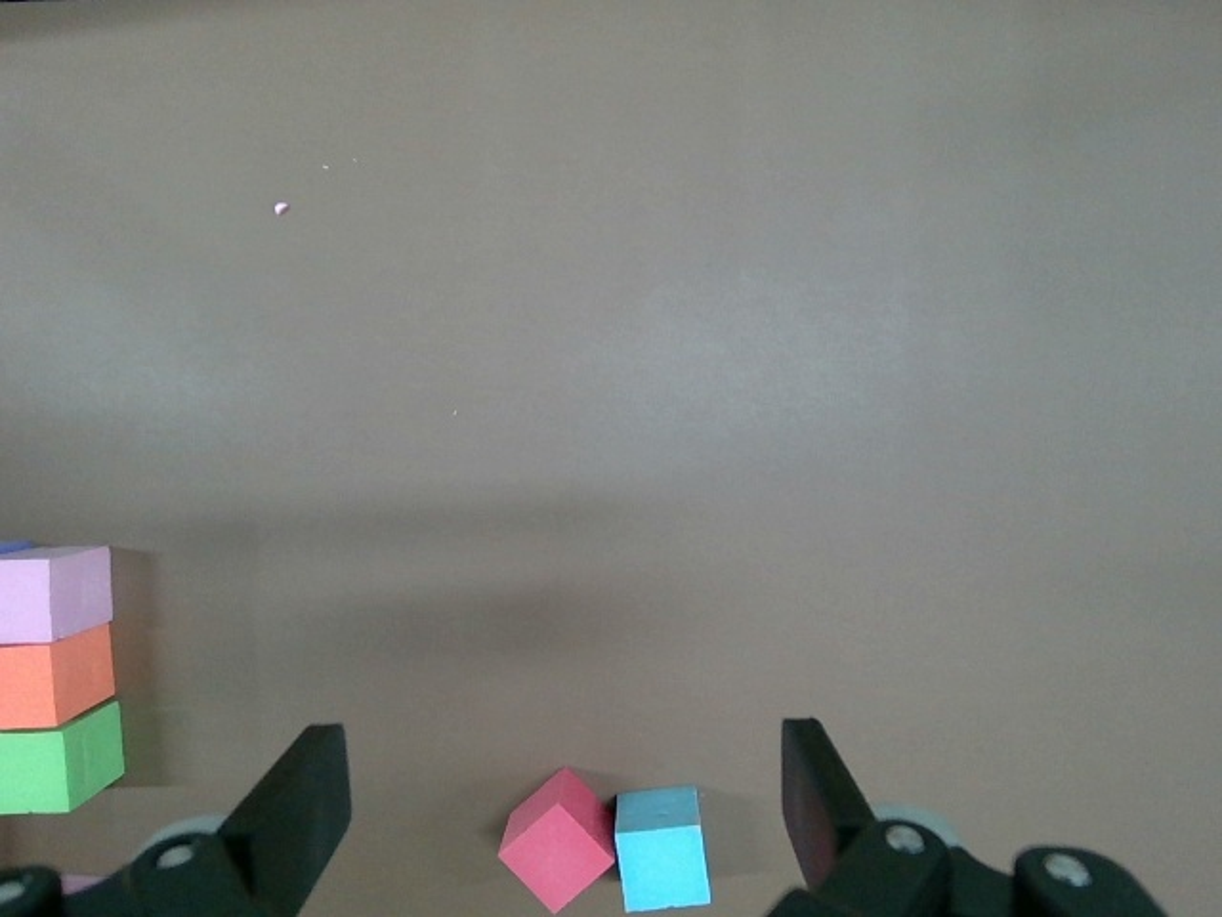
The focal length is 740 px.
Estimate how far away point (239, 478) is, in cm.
56.6
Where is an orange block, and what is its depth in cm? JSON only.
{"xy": [52, 682], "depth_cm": 51.7}
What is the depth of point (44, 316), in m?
0.563
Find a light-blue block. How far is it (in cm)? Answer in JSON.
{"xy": [659, 835], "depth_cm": 51.8}
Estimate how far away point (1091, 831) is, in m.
0.559
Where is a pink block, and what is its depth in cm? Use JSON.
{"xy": [558, 845], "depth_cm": 51.7}
